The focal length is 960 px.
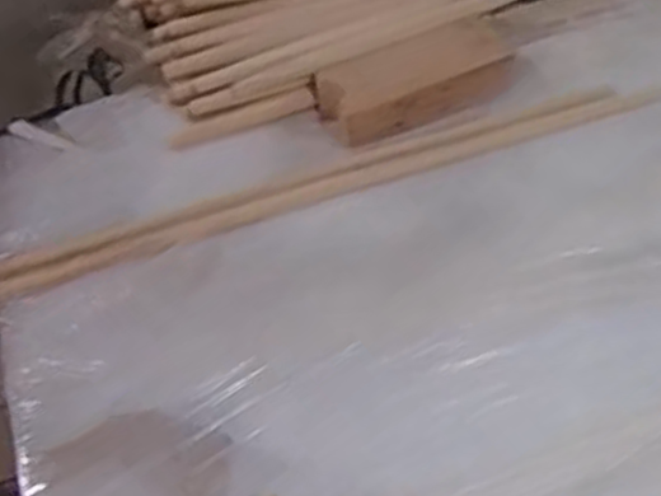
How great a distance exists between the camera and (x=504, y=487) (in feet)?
2.553

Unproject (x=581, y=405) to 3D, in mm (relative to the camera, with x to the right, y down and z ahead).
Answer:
(215, 135, 818)

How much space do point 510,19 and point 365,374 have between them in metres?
0.491

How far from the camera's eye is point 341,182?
101.6cm

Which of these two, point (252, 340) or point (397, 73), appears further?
point (397, 73)

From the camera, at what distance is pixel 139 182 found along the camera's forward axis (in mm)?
1059

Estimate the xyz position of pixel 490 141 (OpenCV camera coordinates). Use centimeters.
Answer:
(17.1, -11.4, 103.1)

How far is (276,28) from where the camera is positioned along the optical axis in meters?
1.103

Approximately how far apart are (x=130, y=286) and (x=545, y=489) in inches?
16.96

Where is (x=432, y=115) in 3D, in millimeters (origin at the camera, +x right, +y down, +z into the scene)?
(110, -143, 1039)

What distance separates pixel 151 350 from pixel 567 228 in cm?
41.6

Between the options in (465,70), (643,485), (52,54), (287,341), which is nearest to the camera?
(643,485)

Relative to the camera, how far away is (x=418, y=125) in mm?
1038

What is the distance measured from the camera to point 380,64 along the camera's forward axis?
1.063 metres

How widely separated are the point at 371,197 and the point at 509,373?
0.249 metres

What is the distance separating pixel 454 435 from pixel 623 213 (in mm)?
301

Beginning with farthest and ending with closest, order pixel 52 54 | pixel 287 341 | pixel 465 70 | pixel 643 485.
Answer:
1. pixel 52 54
2. pixel 465 70
3. pixel 287 341
4. pixel 643 485

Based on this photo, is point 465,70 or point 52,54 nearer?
point 465,70

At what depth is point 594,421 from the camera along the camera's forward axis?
80.9 cm

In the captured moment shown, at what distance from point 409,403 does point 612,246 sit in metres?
0.259

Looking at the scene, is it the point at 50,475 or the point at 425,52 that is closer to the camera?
the point at 50,475

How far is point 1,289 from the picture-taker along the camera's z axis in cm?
95.6

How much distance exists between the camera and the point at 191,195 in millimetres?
1050
